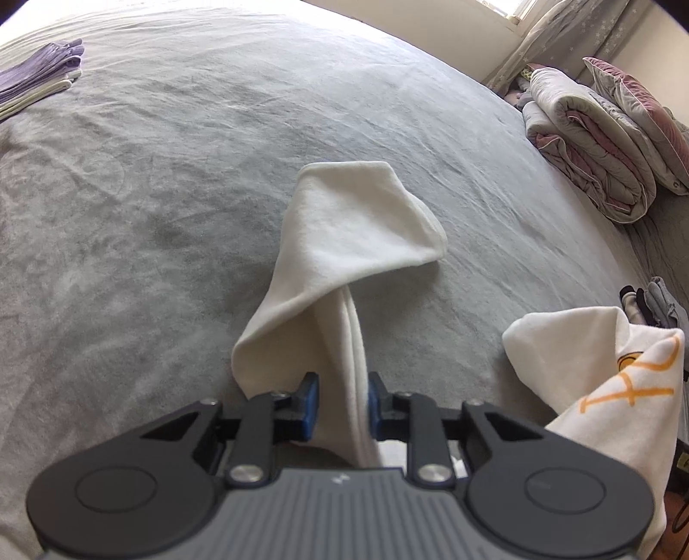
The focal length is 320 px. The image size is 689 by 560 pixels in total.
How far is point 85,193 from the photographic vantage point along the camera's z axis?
0.17m

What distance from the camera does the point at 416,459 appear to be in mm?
63

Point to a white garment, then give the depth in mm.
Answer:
(345, 241), 182 mm

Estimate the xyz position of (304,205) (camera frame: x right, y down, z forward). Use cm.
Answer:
(-2.1, -5.8, 18.4)

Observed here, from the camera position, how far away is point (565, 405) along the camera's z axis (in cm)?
19.5

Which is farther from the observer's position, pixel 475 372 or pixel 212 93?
pixel 212 93

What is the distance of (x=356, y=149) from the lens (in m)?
0.32

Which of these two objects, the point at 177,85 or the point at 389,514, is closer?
the point at 389,514

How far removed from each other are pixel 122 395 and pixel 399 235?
0.645 feet

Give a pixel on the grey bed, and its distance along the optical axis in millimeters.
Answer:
(151, 181), 200 millimeters

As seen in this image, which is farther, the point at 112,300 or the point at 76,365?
the point at 112,300

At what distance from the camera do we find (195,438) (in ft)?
0.23

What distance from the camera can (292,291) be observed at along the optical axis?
15.8cm

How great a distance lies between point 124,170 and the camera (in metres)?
0.20

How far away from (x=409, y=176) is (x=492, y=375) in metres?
0.23

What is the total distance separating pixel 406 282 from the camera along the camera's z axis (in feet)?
0.80

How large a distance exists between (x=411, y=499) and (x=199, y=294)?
0.531ft

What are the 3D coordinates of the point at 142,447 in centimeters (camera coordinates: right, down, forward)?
(-4.7, 3.5, 6.1)

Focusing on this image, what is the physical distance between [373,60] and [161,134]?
1.985ft
